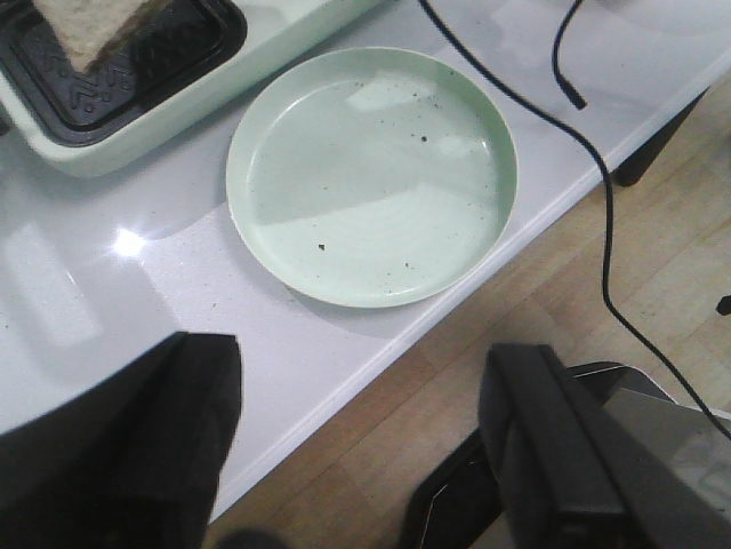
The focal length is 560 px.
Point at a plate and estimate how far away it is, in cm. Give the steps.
Position in the image: (371, 170)
Opposite edges: (226, 177), (516, 177)
Apparent size = 516 - 226 = 290 px
True size ≈ 18.4 cm
Distance from the camera = focal length × true size / apparent size = 560 × 18.4 / 290 = 35.5 cm
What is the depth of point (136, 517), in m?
0.07
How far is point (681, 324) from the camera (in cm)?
111.2
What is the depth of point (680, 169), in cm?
122.9
